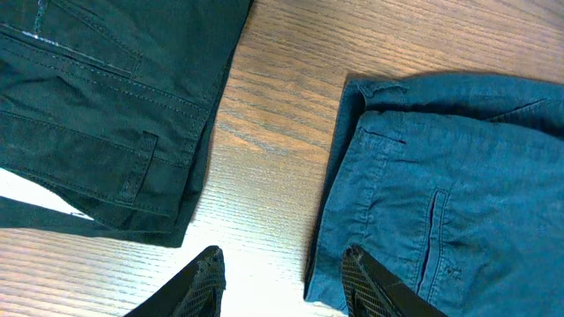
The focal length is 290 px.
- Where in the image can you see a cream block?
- I can't answer that: there isn't a cream block in the photo.
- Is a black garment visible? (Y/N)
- Y
